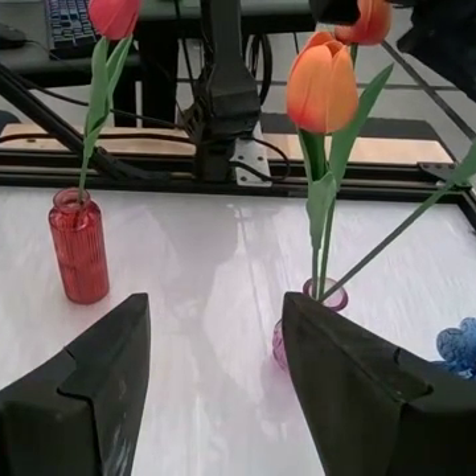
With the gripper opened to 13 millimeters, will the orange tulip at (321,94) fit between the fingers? No
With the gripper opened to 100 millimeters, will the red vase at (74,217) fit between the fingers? Yes
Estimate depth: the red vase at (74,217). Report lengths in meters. ~0.412 meters
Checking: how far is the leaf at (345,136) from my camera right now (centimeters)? ~22.0 centimeters
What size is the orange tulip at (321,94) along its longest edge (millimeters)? ~47 millimeters
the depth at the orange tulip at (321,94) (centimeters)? ~19.5 centimeters
